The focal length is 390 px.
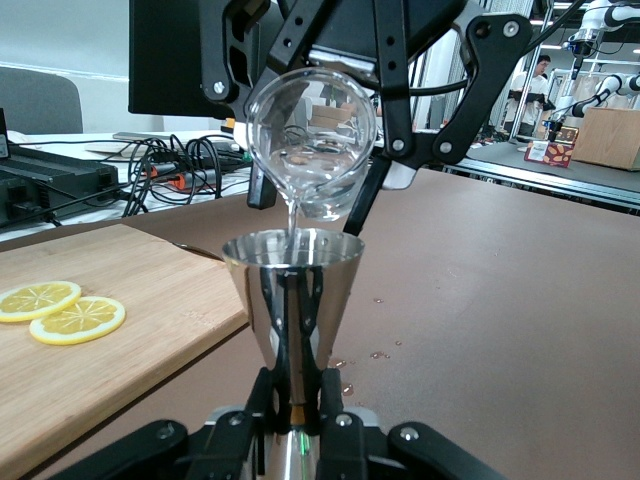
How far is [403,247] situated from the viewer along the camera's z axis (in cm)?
58.0

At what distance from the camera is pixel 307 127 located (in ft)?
0.547

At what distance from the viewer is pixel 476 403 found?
0.941 feet

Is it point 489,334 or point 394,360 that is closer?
point 394,360

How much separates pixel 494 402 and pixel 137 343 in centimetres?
26.6

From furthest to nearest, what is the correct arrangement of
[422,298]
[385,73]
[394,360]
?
1. [422,298]
2. [394,360]
3. [385,73]

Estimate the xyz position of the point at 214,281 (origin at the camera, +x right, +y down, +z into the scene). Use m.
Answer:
(-0.104, 0.036, 0.367)

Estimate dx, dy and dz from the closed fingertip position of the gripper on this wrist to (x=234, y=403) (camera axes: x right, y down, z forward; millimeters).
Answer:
(-49, 44, 92)

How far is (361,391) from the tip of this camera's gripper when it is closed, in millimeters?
133

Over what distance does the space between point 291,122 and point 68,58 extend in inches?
95.93

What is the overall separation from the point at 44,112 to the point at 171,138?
3.892ft

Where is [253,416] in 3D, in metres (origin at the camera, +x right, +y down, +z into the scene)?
(-0.022, 0.055, 0.122)

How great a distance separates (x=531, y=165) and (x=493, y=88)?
2121 mm

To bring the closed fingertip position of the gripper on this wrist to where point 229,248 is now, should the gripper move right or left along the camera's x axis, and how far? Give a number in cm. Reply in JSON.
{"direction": "left", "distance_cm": 2.2}

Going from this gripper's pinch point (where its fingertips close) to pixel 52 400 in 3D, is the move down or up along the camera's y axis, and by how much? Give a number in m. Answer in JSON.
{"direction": "down", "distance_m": 0.026}

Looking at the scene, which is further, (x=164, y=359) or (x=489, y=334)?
(x=489, y=334)

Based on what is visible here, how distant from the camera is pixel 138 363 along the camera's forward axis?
9.98 inches

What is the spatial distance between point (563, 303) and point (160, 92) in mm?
843

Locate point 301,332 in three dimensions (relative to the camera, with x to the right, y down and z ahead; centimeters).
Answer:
(-0.7, 2.7, 12.0)

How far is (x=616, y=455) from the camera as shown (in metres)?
0.258

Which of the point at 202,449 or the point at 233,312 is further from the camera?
the point at 233,312

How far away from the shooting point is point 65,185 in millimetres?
513

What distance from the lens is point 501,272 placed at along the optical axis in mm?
537

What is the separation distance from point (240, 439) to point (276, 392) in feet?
0.099

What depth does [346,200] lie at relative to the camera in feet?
0.597

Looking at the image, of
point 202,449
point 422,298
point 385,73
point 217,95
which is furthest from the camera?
point 422,298

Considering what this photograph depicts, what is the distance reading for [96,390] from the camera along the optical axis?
0.228 m
